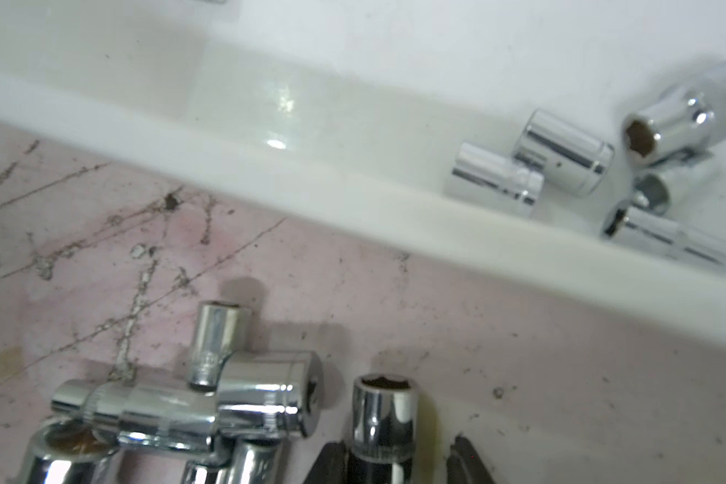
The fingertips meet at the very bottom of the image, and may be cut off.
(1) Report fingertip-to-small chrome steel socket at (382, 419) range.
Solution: 1.4 centimetres.
